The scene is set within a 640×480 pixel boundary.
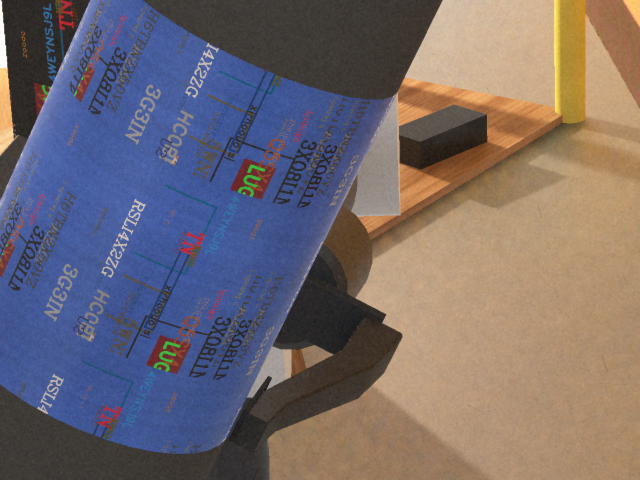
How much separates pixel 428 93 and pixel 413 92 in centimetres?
1.0

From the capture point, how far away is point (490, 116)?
170.0 cm

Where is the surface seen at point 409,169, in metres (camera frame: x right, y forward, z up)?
(0.054, 1.622, 0.043)

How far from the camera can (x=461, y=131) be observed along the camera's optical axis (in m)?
1.639

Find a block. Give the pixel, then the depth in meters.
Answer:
[441, 136], 1.627 meters

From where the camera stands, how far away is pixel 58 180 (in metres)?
0.731

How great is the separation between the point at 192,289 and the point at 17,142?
0.639 feet

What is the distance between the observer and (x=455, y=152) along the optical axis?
1.640 metres

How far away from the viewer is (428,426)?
52.15 inches

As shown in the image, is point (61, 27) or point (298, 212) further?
point (61, 27)

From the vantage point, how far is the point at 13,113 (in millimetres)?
1500

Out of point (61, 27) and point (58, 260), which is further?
point (61, 27)

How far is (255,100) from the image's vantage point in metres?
0.708

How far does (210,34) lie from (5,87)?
1.113 meters

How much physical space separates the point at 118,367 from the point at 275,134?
79mm

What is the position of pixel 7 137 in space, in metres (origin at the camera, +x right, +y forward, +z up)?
(-0.198, 1.699, 0.065)

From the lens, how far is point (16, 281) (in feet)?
2.426

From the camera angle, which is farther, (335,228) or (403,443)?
(403,443)
